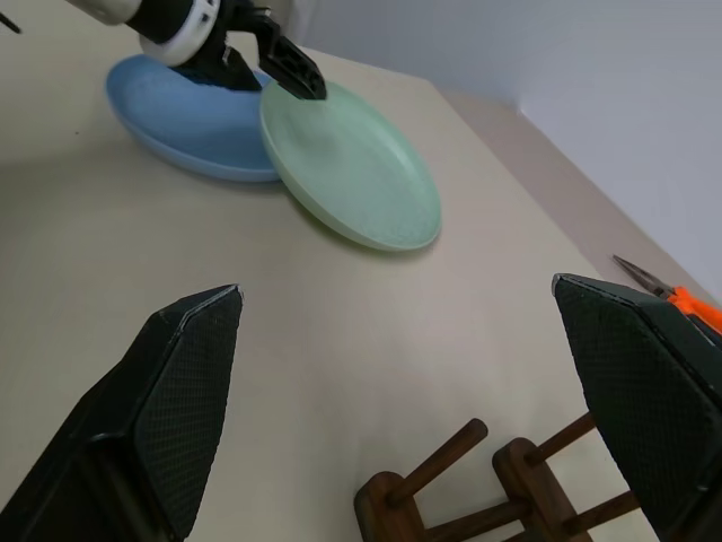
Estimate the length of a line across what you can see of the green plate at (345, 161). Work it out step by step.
True span ≈ 18.1 cm
Endpoints: (269, 85), (426, 243)
Span in the image = √((426 − 269)² + (243 − 85)²) = 223 px
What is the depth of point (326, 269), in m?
0.320
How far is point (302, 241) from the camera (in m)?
0.329
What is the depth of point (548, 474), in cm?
24.8
